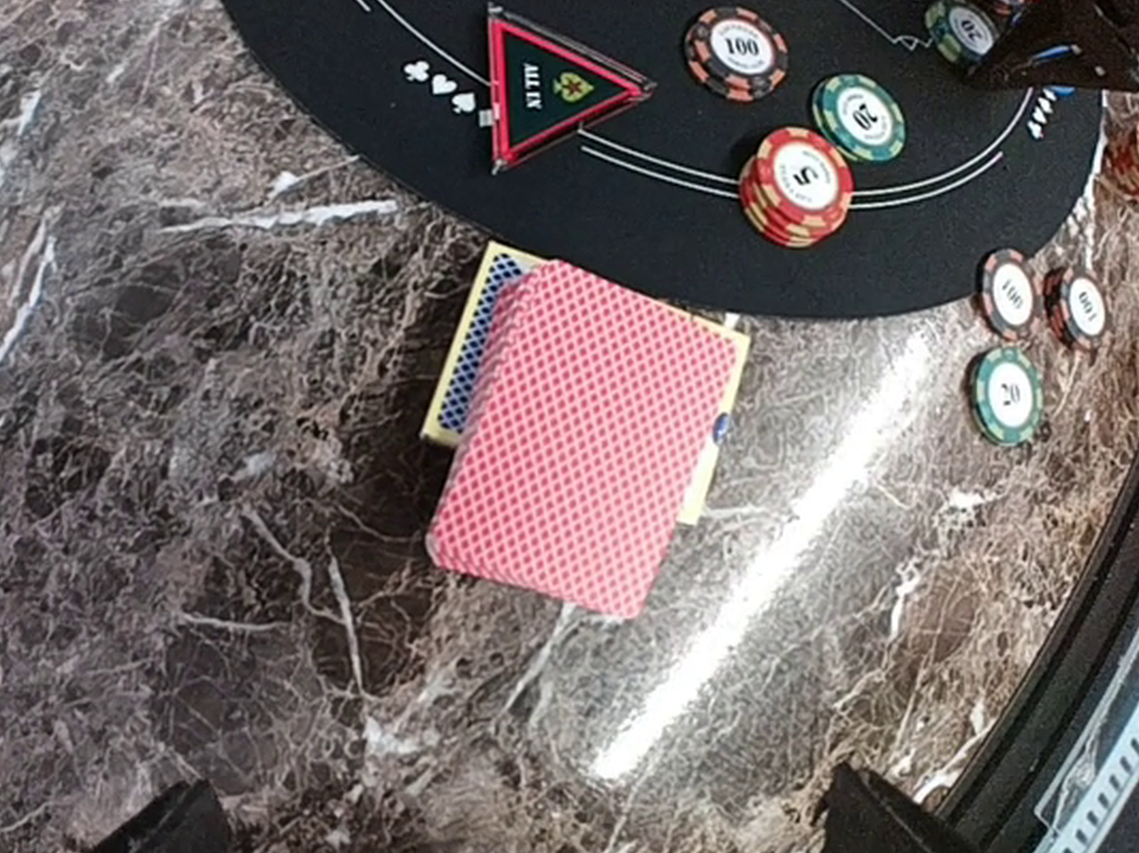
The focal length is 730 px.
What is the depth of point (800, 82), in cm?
25.7
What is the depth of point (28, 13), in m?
0.234
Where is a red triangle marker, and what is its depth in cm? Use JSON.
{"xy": [553, 86], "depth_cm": 24.3}
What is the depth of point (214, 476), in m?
0.231
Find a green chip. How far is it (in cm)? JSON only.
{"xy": [1007, 384], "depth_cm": 25.2}
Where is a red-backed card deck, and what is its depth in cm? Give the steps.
Position in the image: (596, 406)
Opposite edges: (540, 591), (629, 291)
Span in the image = √((629 − 540)² + (591 − 291)²) = 313 px
Physical span ≈ 9.0 cm
Depth = focal length × physical span ÷ span in the image = 730 × 9.0 ÷ 313 = 21.0 cm
